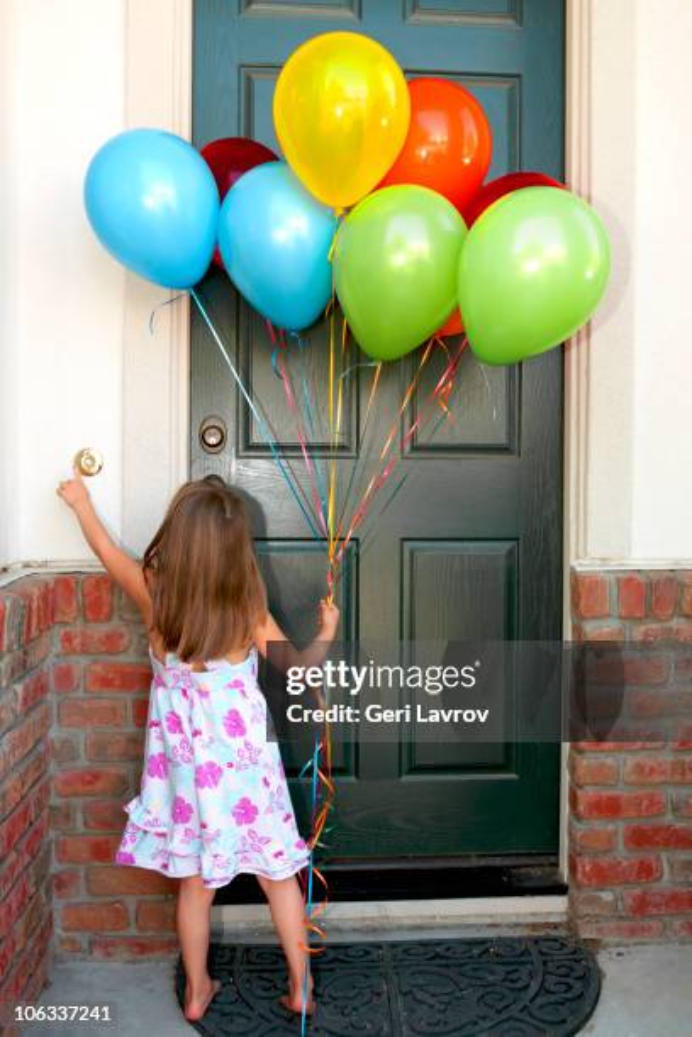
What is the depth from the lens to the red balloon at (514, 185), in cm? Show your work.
Edges: (465, 222), (563, 183)
True size across the view ≈ 22.0 cm
Size in the image = √((563 - 465)² + (222 - 183)²) = 105 px
Focal length ≈ 910 px
Distance = focal length × true size / size in the image = 910 × 22.0 / 105 = 190.7 cm
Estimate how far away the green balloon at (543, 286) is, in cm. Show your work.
Edges: (531, 187), (531, 358)
True size across the view ≈ 32.2 cm
Size in the image = 358 - 187 = 171 px
Distance = focal length × true size / size in the image = 910 × 32.2 / 171 = 171.4 cm
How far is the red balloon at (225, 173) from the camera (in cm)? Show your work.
Edges: (272, 150), (214, 263)
True size across the view ≈ 27.9 cm
Size in the image = √((272 - 214)² + (263 - 150)²) = 127 px
Distance = focal length × true size / size in the image = 910 × 27.9 / 127 = 199.9 cm
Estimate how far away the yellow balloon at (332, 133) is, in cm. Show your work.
Edges: (340, 32), (340, 214)
True size across the view ≈ 34.2 cm
Size in the image = 214 - 32 = 182 px
Distance = focal length × true size / size in the image = 910 × 34.2 / 182 = 171.0 cm
